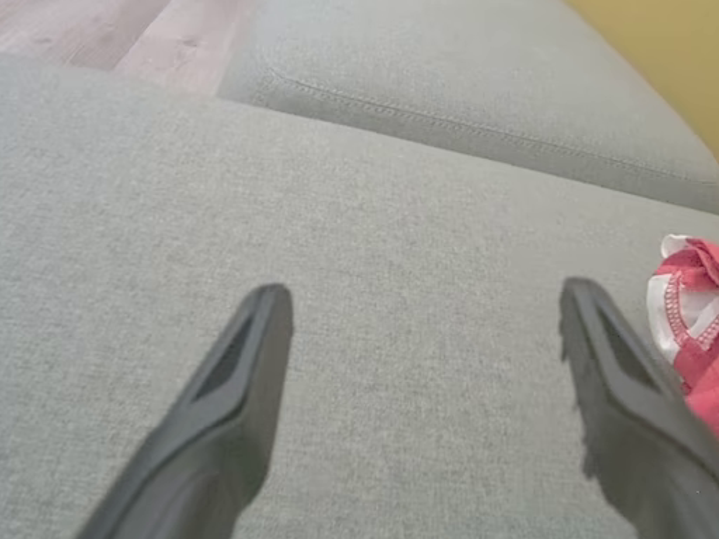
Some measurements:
The real-world distance between the point at <179, 504> and the point at <539, 141> is approximately 0.644 m.
The real-world distance between the point at <443, 187> and the point at <374, 472> is approximately 0.228 m.
The real-world distance between the point at <212, 490> and the point at <518, 267> is approximately 0.300 m.
From the lens, the point at <443, 187> is about 0.425 m away.
